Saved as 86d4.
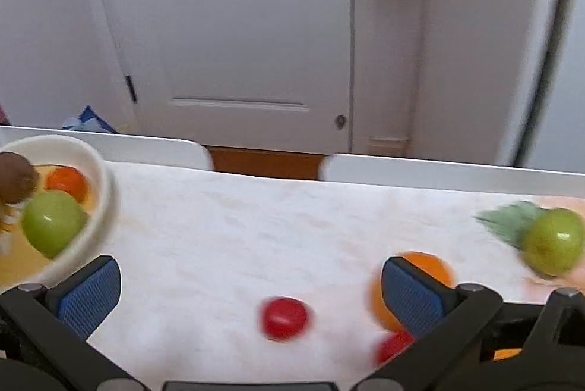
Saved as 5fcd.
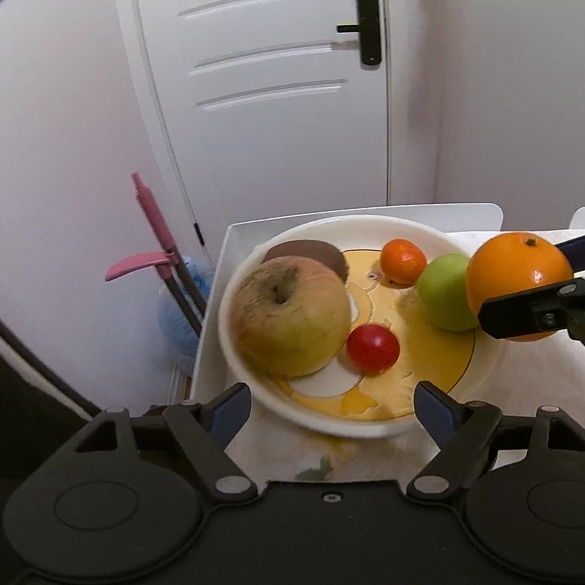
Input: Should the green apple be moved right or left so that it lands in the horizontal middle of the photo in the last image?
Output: left
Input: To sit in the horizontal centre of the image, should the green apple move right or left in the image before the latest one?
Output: right
